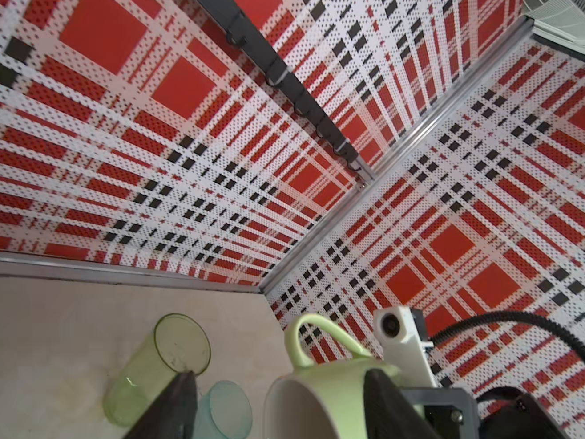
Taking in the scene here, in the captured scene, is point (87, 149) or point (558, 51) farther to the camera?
point (558, 51)

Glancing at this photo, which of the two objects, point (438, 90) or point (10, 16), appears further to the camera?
point (438, 90)

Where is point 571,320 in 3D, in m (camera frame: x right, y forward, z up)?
(0.536, 0.607, -0.182)

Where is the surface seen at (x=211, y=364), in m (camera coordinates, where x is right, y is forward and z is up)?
(-0.158, 0.580, -0.264)

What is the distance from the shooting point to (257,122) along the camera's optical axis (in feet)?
1.782

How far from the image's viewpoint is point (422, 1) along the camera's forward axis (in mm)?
541

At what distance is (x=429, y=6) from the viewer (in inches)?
22.03

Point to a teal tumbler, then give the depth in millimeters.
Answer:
(221, 420), 399 millimeters

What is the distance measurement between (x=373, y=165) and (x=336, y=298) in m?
0.365

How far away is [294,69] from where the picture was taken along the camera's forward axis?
1.639 ft

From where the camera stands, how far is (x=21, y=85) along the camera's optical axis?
0.328 metres

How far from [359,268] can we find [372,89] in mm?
435

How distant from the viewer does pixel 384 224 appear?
833 mm

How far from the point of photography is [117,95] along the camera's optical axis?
0.389 metres

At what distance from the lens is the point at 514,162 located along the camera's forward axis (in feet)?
2.327

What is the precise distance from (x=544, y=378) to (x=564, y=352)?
0.198 ft

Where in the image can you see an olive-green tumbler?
(151, 367)

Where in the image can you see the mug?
[312,415]

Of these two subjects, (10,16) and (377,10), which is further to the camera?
(377,10)

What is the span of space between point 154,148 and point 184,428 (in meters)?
0.465
